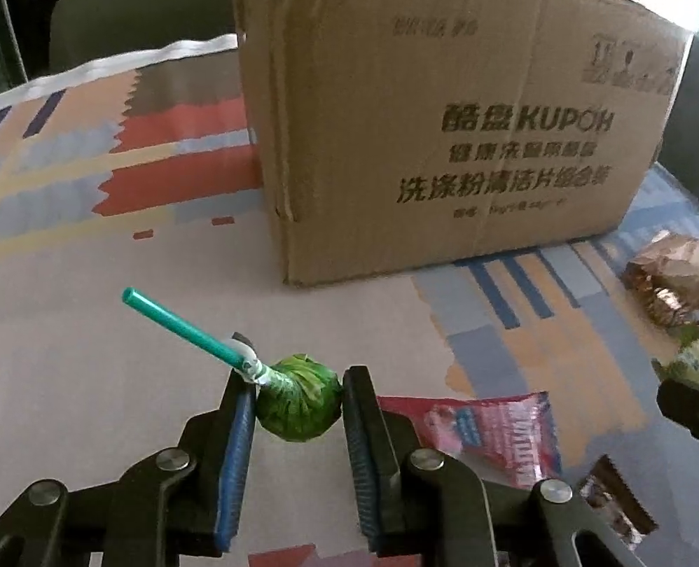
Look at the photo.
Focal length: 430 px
How far into the scene is the surface at 26,254, counting from the camera? In inches, please.
Answer:
8.7 in
How much depth separates the surface at 32,404 from the surface at 557,300? In inches, please.
Answer:
2.5 in
Which of these is closer to the viewer: the surface at 571,393 or the surface at 319,157?
Answer:
the surface at 319,157
I want to know how far the surface at 443,425 is from the camera. In inches, please.
Answer:
6.1 in
